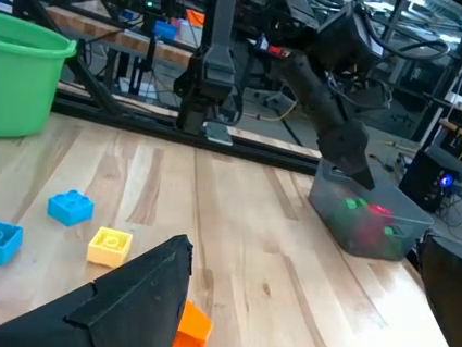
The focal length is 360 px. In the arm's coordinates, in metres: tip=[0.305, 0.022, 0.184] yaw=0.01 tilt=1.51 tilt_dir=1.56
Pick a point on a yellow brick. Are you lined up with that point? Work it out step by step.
Yellow brick: pixel (110, 244)
Spot straight below the gripper: below the image
Gap right in the image: about -0.129 m
Gap up in the image: about 0.201 m
Image right, in the arm's axes = (cos(yaw), sin(yaw)) = (cos(0.01), sin(0.01)) = (1.000, 0.010)
Image up, in the arm's axes = (-sin(yaw), cos(yaw)) = (-0.010, 1.000)
Move = gap right * image right + gap up * image up = -0.129 * (1.000, 0.010) + 0.201 * (-0.010, 1.000) = (-0.131, 0.200) m
Target = tip + move = (0.305, 0.022) + (-0.131, 0.200) = (0.174, 0.222) m
Length of the move = sqrt((-0.131)^2 + 0.200^2) = 0.239 m
Lined up (within 0.02 m)? 0.239 >= 0.02, so no
